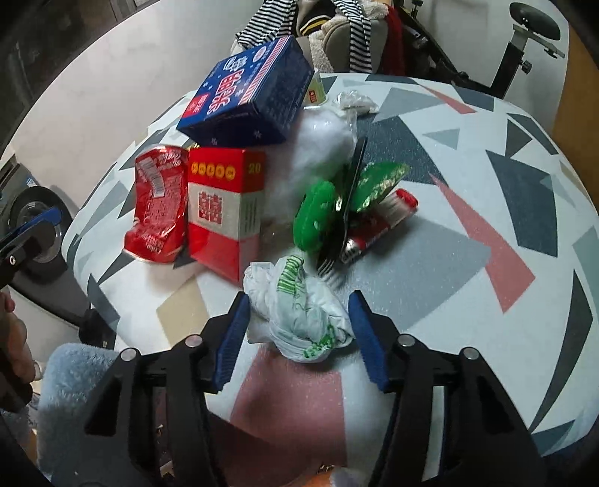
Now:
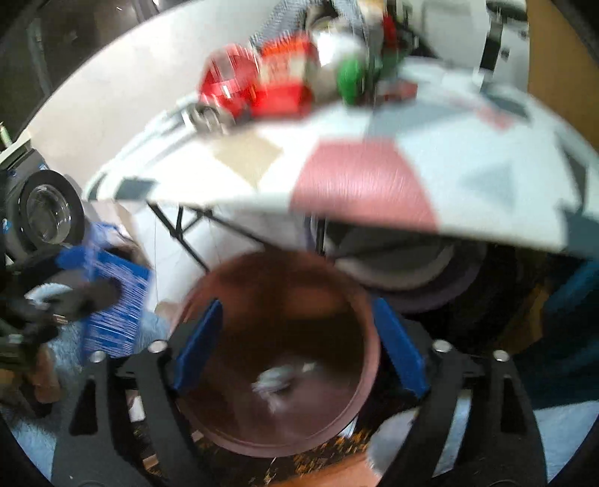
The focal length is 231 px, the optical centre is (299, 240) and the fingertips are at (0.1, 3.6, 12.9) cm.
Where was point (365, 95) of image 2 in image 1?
[335, 243]
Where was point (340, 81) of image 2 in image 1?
[297, 236]
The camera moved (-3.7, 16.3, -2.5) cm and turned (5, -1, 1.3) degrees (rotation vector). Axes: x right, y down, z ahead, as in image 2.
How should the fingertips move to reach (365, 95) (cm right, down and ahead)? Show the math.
Same point in image 1: (335, 243)
Lens distortion: too large to triangulate
Estimated depth ≈ 18.1 cm
Right of the camera ≈ 6.3 cm
Down from the camera ≈ -13.7 cm
Offset = (right, down, depth) - fingertips = (6.3, -13.7, 18.1) - (0.1, 3.6, 12.9) = (6.2, -17.3, 5.2) cm
Between the fingers? no
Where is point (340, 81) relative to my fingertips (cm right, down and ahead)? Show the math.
Same point in image 1: (297, 236)
Lens distortion: too large to triangulate
Estimated depth ≈ 17.6 cm
Right of the camera ≈ 3.9 cm
Down from the camera ≈ -14.9 cm
Offset = (right, down, depth) - fingertips = (3.9, -14.9, 17.6) - (0.1, 3.6, 12.9) = (3.8, -18.5, 4.7) cm
Between the fingers? no
